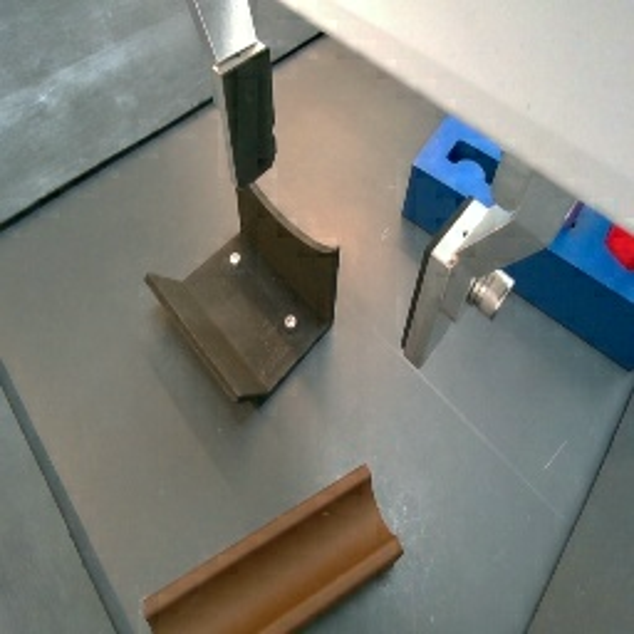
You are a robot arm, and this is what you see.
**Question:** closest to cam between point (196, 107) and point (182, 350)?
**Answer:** point (182, 350)

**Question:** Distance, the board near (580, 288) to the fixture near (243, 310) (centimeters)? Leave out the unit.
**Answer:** 28.6

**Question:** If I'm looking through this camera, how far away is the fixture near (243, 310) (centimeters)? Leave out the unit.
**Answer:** 34.0

